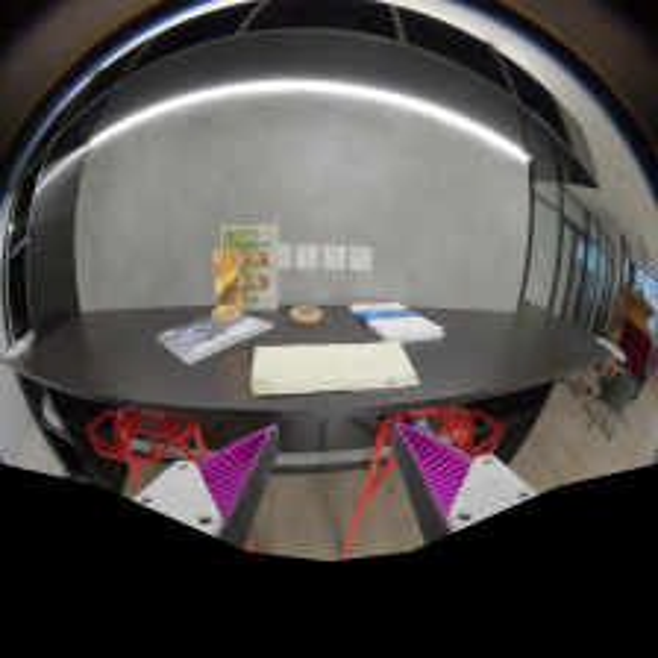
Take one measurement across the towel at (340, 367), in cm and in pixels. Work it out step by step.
True size ≈ 34.5 cm
Edge pixels: (253, 372), (408, 364)
Size in the image = √((408 − 253)² + (372 − 364)²) = 155 px
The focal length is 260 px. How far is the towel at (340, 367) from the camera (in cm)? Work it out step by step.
Distance = focal length × true size / size in the image = 260 × 34.5 / 155 = 57.9 cm
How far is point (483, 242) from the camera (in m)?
1.003
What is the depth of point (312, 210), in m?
0.873
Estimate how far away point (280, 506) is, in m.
1.107
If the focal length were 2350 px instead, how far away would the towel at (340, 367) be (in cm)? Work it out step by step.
Distance = focal length × true size / size in the image = 2350 × 34.5 / 155 = 523.1 cm
